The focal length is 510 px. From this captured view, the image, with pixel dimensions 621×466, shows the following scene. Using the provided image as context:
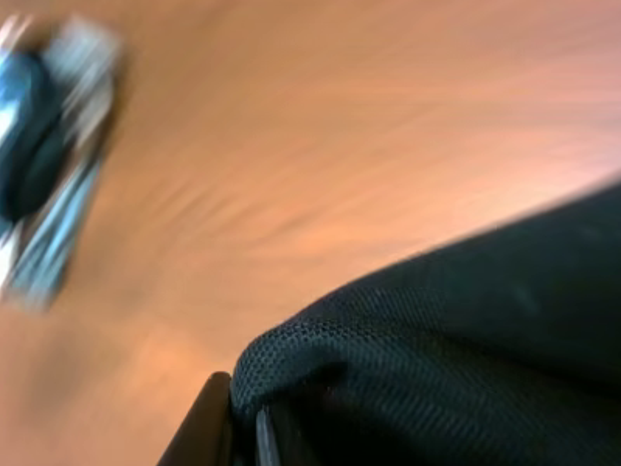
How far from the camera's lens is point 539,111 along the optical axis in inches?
12.12

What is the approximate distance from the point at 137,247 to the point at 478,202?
0.307 metres

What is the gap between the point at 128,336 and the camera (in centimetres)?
44.6

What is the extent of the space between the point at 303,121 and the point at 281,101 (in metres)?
0.032

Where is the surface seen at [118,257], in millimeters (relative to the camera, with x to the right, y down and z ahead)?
(-190, 24, 478)

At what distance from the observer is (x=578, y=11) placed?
0.309 metres

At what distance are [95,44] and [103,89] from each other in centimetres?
7.9

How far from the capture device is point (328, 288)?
35.3 cm

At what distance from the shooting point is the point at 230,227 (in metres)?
0.411

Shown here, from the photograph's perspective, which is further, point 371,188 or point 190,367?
point 190,367

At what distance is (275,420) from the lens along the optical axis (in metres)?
0.072

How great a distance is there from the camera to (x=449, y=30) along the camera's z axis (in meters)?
0.349

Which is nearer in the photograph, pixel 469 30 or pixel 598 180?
pixel 598 180

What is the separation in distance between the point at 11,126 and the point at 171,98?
0.174 meters

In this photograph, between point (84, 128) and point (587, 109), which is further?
point (84, 128)

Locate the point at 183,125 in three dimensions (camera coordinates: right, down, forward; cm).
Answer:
(-12.3, -10.4, 47.2)

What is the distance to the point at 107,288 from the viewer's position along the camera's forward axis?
0.476m

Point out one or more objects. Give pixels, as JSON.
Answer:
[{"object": "black T-shirt", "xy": [528, 326]}]
